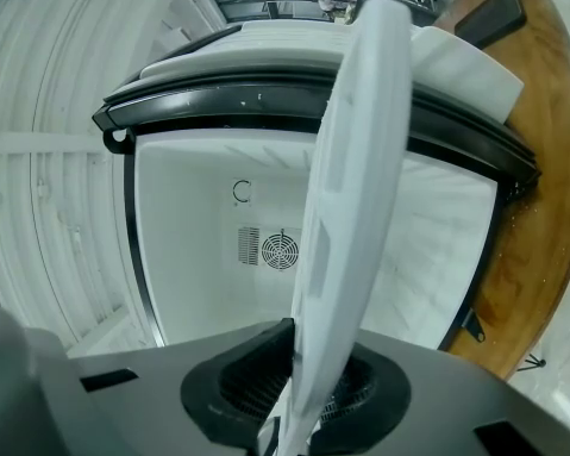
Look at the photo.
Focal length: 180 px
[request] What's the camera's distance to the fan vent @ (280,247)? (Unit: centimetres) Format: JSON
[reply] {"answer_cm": 38.1}
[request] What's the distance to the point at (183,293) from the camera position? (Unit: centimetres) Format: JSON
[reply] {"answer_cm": 27.7}
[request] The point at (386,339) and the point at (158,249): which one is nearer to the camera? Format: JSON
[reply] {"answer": "point at (386,339)"}
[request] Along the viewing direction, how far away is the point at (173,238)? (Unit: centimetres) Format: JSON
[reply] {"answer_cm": 24.4}
